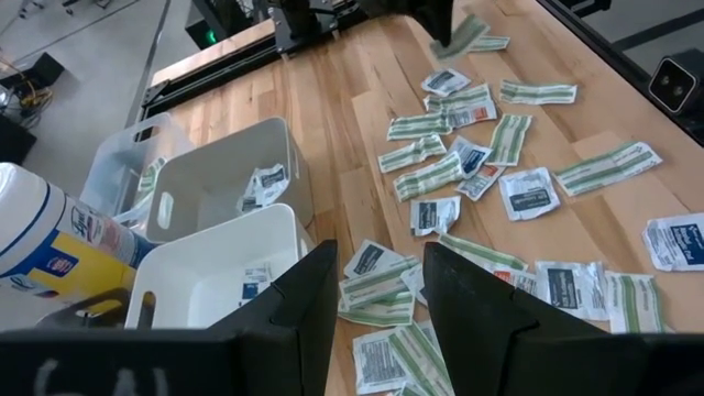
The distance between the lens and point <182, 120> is 69.5 cm.
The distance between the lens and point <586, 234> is 32.9 cm.
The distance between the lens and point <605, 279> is 30.3 cm.
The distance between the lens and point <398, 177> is 44.1 cm.
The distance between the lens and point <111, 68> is 323.4 cm.
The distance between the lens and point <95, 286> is 38.7 cm.
